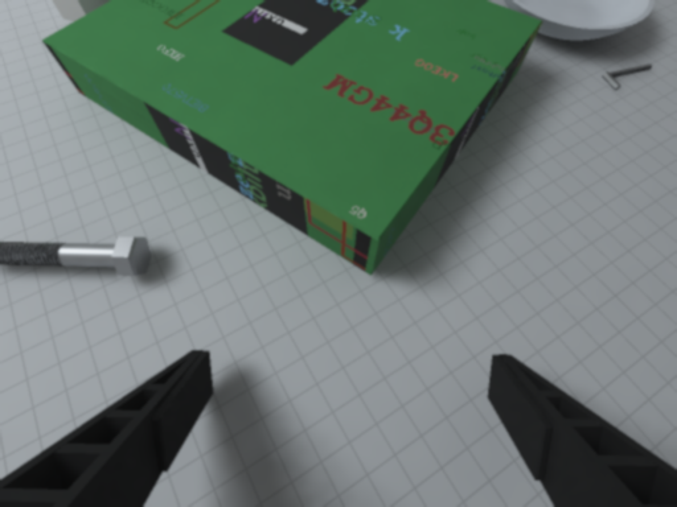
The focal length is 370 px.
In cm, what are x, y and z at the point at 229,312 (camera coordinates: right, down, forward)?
(-4.5, 2.4, 15.1)

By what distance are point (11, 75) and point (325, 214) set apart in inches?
8.57

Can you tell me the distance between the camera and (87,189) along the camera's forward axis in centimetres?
17.8

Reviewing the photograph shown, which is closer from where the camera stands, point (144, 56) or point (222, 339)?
point (222, 339)

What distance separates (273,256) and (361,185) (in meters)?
0.051

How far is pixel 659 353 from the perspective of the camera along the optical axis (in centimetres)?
14.6

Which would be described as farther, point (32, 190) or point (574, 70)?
point (574, 70)

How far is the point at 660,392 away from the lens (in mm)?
139

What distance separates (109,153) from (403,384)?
0.180 meters

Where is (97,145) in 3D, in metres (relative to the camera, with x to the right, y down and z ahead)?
(-0.124, -0.056, 0.191)

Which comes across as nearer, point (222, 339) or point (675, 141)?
point (222, 339)

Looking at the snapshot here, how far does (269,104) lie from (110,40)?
92 mm

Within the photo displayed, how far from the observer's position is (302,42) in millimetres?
182

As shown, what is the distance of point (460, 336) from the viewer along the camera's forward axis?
0.486ft

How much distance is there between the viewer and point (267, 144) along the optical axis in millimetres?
151

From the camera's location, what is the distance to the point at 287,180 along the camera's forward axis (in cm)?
14.3

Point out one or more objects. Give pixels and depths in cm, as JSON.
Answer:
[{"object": "box", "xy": [306, 98], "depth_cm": 16.4}, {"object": "hex key", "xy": [622, 73], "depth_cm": 22.0}, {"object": "bowl", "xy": [583, 15], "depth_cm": 24.5}, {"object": "bolt", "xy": [118, 255], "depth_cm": 14.5}]

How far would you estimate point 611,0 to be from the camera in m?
0.245
